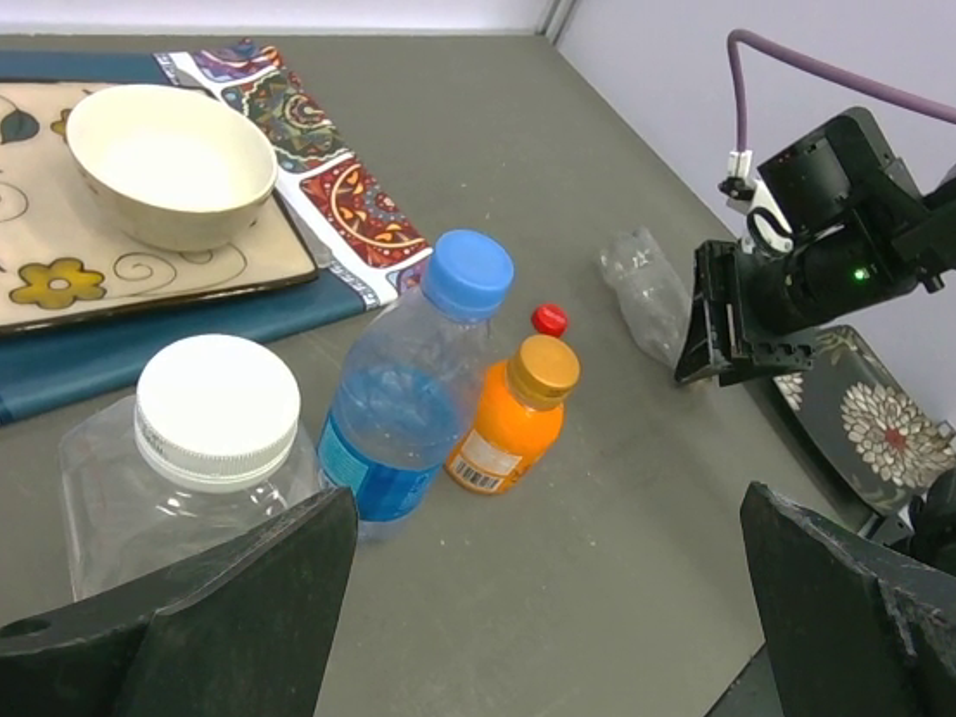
Question: If the white cap near (x=218, y=401) and the blue cap near (x=469, y=277) swapped places, would the white cap near (x=218, y=401) look smaller to the camera afterward?
Answer: yes

Question: Suppose one were moved onto the camera's line of sight to the other, both keeping their distances. Which of the red cap near (x=550, y=318) or the blue cap near (x=469, y=277) would be blocked?
Answer: the red cap

Question: If this photo were printed on thin paper and viewed through the back against a light, would the white cap near (x=218, y=401) appear to the right or left of the blue cap near (x=469, y=277)?
Answer: right

Question: A tray lid slides in from the camera's right side. Which is hidden last: the white cap near (x=218, y=401) or the red cap near (x=550, y=318)?
Answer: the white cap

